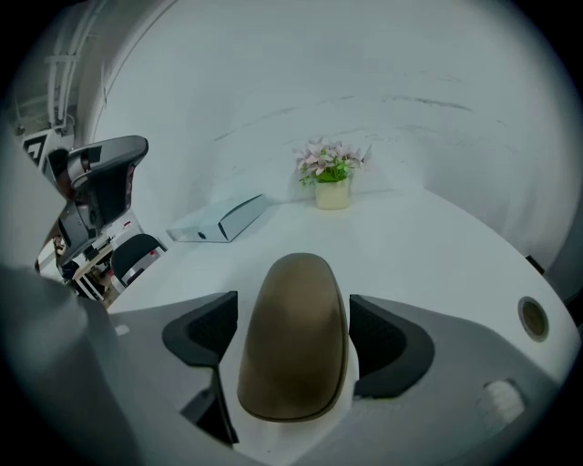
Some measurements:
**Question:** How long would a straight line from the flat white box at 224,219 to point 200,220 be? Tell me briefly.
**Answer:** Measured in 3D, the distance from the flat white box at 224,219 to point 200,220 is 4.2 inches.

**Question:** Is distance camera to the flat white box at 224,219 smaller than 9 inches? Yes or no?
**Answer:** No.

**Question:** What's the distance from my viewpoint to point 316,185? Tell me briefly.
**Answer:** Relative to the camera, point 316,185 sits at a depth of 14.1 inches.

**Question:** Depth estimate for point 200,220, please. Tell me briefly.
**Answer:** Point 200,220 is at a depth of 14.2 inches.

**Question:** How far off is point 229,332 from whoever took this picture? Tell me briefly.
**Answer:** Point 229,332 appears at a camera distance of 2.7 inches.

**Question:** What's the depth of point 216,166 in this frame? Tell me briefly.
**Answer:** Point 216,166 appears at a camera distance of 19.4 inches.

